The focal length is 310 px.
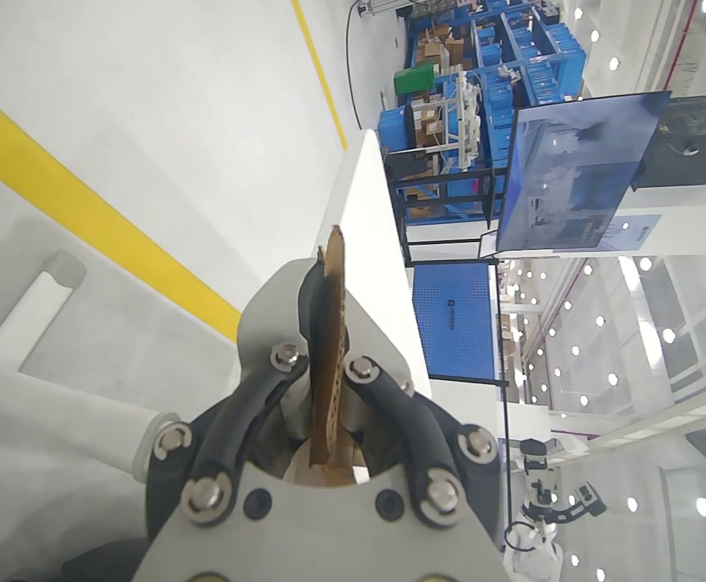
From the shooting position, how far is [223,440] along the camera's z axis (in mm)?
64

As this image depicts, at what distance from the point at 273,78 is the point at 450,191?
2130 mm

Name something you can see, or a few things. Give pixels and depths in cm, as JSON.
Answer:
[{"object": "cardboard sheet", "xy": [330, 354], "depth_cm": 10.3}]

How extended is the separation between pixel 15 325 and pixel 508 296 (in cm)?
562.8

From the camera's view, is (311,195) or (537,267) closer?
(311,195)

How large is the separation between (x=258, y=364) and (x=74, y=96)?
0.791m

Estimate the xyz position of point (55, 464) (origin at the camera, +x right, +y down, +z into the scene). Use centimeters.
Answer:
(-53.4, 31.5, 48.6)

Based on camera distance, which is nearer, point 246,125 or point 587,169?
point 246,125

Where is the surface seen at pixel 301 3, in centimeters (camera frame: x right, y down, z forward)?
(-24.6, -141.0, 141.8)

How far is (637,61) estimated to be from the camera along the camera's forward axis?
4313mm

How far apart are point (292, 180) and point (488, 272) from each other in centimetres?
327.7

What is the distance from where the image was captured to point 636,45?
428.7 centimetres

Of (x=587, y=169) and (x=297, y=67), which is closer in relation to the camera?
(x=297, y=67)

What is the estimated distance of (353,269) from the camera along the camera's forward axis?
22.0cm

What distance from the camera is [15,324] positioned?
1.394 ft

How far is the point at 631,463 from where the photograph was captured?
447.9cm

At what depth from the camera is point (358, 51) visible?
2.291 m

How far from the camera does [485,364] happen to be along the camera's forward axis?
344.6 centimetres
